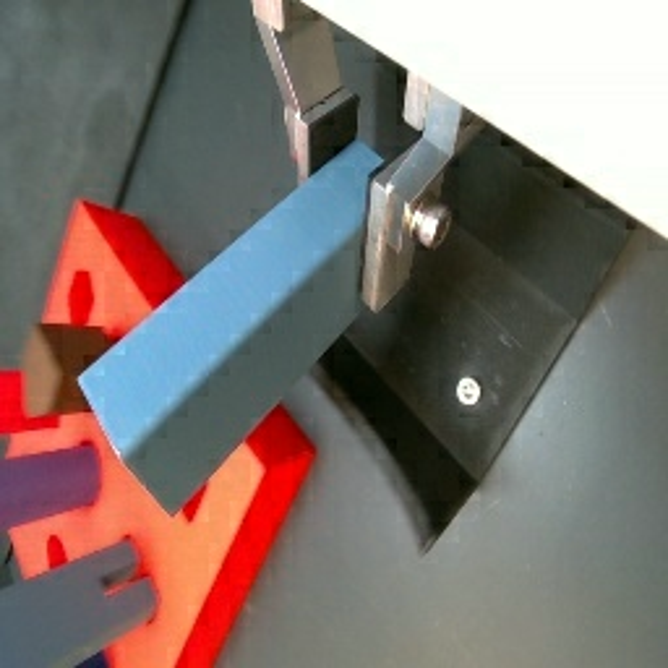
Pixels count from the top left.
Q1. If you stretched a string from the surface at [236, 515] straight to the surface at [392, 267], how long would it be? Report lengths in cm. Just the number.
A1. 13

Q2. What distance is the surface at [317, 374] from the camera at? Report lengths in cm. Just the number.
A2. 18

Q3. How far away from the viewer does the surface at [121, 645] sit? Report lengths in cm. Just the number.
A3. 26

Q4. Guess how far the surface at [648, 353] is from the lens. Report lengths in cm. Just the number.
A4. 17

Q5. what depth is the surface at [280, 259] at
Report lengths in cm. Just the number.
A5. 13

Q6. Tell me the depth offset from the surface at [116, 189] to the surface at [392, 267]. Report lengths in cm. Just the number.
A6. -21

